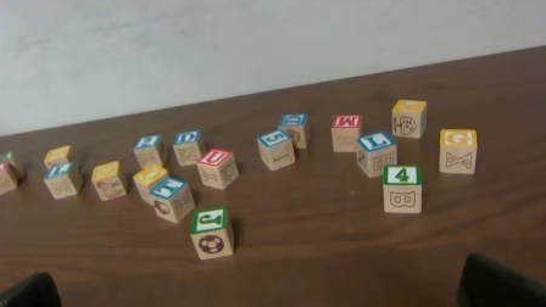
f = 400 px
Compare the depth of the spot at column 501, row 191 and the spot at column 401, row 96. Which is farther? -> the spot at column 401, row 96
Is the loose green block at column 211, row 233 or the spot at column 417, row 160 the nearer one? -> the loose green block at column 211, row 233
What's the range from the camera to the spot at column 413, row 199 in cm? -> 33.6 cm
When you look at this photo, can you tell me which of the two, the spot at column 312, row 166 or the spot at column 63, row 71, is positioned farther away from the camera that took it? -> the spot at column 63, row 71
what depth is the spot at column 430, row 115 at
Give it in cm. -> 47.5 cm
